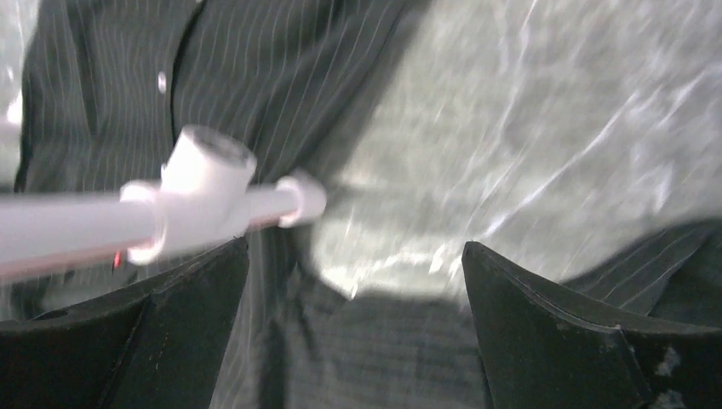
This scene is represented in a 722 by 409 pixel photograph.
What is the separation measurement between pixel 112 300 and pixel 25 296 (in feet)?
1.81

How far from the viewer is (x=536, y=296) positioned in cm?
8.8

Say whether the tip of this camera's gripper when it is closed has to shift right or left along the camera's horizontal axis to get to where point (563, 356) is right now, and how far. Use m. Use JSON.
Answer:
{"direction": "right", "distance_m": 0.045}

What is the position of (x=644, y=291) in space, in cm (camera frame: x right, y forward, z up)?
(17.6, 23.2, -5.6)

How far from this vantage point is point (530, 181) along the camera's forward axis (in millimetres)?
269

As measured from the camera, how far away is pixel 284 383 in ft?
1.08

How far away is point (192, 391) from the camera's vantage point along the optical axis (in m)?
0.10

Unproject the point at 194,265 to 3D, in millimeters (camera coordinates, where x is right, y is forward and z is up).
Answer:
(-52, 111, -19)

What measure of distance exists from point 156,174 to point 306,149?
0.19 meters

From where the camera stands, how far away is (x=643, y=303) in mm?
232

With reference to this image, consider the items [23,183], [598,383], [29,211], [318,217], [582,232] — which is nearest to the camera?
[598,383]

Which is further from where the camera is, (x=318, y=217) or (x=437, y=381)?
(x=318, y=217)

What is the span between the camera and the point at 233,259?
133 millimetres

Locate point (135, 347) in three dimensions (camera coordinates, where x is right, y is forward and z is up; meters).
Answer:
(-0.050, 0.078, -0.031)

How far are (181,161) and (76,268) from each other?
0.38 meters

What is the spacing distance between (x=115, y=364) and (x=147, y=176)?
375 mm

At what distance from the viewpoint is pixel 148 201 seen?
0.16 m

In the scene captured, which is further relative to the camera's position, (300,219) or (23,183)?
(23,183)

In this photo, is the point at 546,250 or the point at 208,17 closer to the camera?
the point at 546,250

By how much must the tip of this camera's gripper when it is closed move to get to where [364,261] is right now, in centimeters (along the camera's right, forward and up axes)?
(0.3, 16.8, -3.1)

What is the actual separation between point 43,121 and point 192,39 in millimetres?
238

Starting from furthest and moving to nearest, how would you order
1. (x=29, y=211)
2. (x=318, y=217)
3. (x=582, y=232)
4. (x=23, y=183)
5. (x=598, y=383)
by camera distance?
(x=23, y=183), (x=318, y=217), (x=582, y=232), (x=29, y=211), (x=598, y=383)

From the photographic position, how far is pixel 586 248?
0.26 metres

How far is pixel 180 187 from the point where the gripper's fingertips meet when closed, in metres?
0.09

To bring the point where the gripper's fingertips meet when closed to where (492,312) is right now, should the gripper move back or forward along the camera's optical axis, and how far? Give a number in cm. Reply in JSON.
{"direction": "back", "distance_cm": 3.6}

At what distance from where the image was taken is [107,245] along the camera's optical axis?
0.14 meters

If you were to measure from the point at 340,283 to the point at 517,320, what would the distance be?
0.24 metres
